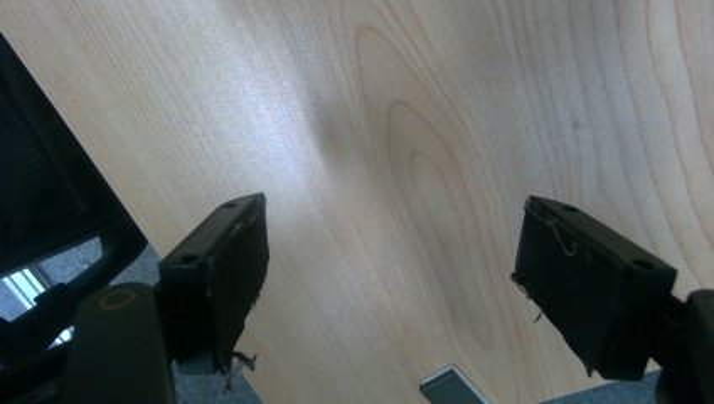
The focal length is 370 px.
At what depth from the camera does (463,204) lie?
0.502ft

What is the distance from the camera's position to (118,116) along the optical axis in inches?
5.75

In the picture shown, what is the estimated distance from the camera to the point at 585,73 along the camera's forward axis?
0.438ft

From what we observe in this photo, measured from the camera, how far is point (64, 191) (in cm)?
22.0

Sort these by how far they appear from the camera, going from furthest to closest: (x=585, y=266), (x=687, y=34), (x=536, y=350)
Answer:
(x=536, y=350) > (x=687, y=34) > (x=585, y=266)

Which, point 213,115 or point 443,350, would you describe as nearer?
point 213,115

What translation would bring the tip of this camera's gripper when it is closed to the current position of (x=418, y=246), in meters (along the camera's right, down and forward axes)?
(0.018, 0.013, 0.048)

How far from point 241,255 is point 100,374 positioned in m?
0.038

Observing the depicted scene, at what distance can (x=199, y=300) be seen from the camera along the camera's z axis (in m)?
0.067

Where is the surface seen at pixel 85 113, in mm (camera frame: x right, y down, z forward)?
(-109, -35, 146)

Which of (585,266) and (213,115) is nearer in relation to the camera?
(585,266)

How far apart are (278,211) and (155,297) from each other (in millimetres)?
92

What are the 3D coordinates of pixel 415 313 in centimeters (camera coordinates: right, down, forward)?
(2.8, 5.3, 17.2)

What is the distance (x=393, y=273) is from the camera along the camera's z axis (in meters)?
0.165

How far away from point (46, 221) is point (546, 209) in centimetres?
30.2

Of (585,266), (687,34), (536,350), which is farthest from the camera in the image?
(536,350)

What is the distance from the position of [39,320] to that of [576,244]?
0.390 m

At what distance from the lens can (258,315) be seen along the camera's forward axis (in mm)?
175

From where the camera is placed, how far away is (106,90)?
0.143 meters

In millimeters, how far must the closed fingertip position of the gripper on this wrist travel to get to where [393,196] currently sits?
42

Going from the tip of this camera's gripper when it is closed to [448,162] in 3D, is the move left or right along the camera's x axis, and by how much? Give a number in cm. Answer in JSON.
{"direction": "right", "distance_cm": 2.8}

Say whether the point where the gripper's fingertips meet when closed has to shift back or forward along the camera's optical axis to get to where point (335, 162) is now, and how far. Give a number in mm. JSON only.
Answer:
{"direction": "forward", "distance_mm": 37}

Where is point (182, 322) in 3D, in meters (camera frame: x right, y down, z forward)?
(-0.033, 0.023, 0.068)

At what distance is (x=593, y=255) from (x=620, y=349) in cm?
1.8

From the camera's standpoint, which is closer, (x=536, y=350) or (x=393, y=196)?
(x=393, y=196)

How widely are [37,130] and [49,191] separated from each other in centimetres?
4.5

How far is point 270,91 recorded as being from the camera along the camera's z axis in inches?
5.54
